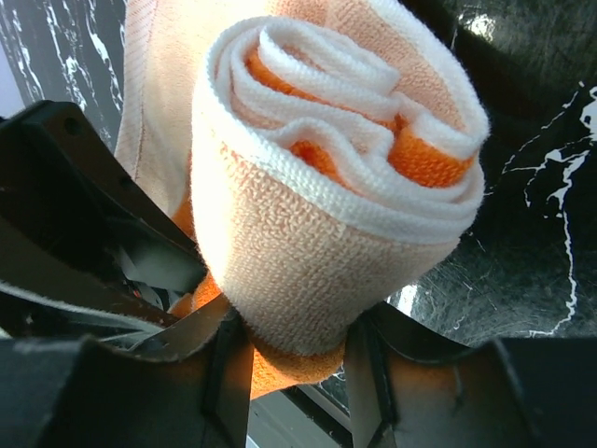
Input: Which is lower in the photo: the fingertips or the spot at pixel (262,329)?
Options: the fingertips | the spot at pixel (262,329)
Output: the spot at pixel (262,329)
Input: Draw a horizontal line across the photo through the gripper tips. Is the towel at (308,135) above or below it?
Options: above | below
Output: above
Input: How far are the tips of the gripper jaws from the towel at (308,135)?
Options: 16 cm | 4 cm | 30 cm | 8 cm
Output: 8 cm
